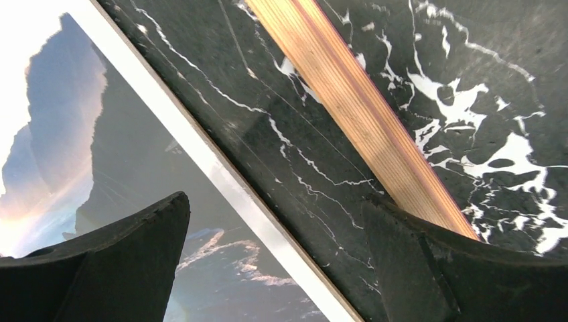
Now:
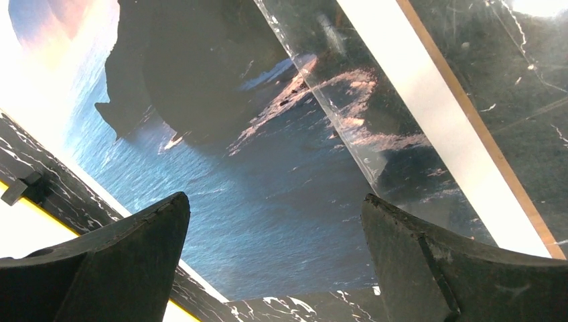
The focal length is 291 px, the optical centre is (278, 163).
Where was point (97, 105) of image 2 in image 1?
[64, 234]
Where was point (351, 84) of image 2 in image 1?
[246, 247]
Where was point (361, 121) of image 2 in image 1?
[255, 267]
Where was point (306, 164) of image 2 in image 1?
[224, 289]
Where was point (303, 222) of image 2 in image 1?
out of view
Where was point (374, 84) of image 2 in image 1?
[259, 248]
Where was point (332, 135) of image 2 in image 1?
[238, 273]
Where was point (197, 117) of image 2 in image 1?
hidden
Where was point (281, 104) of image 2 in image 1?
[204, 252]
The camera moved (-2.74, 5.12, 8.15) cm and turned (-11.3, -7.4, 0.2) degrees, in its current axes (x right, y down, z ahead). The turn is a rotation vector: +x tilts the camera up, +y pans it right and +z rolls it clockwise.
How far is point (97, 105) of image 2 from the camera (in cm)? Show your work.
Match in image 1: (64, 234)
Lens distortion: small
Without the rotation = (64, 234) rotated by (11.3, 7.4, -0.2) degrees = (122, 173)
Shift in y = 173 − 105 = 68 px
Pixels from centre = 173 − 163 = 10 px
Depth = (focal length × move down − pixels from centre × move ahead) ÷ shift = (291 × 5.12 − 10 × 8.15) ÷ 68 = (1489.92 − 81.5) ÷ 68 = 1408.42 ÷ 68 = 20.7 cm
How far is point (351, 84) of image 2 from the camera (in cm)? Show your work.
Match in image 1: (246, 247)
Lens distortion: small
Without the rotation = (246, 247) rotated by (11.3, 7.4, -0.2) degrees = (284, 187)
Shift in y = 187 − 84 = 103 px
Pixels from centre = 187 − 163 = 24 px
Depth = (focal length × move down − pixels from centre × move ahead) ÷ shift = (291 × 5.12 − 24 × 8.15) ÷ 103 = (1489.92 − 195.6) ÷ 103 = 1294.32 ÷ 103 = 12.6 cm
